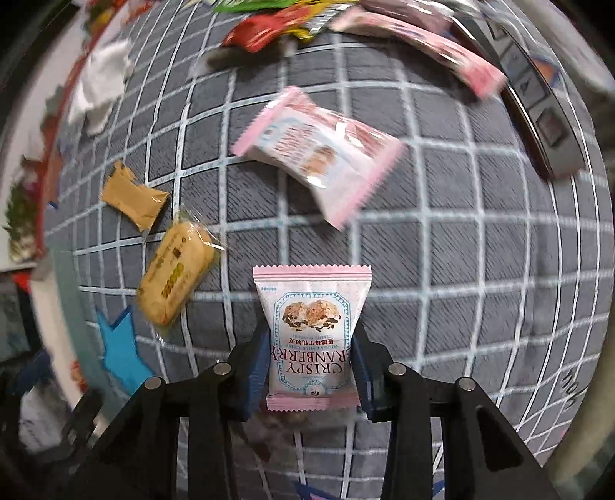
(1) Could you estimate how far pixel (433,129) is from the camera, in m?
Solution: 0.095 m
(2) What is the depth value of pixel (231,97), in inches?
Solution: 4.3 in
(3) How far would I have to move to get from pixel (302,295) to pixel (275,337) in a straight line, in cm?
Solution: 2.3 cm
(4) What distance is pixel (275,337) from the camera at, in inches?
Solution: 4.1 in
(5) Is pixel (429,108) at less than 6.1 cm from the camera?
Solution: No
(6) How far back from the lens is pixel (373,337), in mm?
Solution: 109 mm
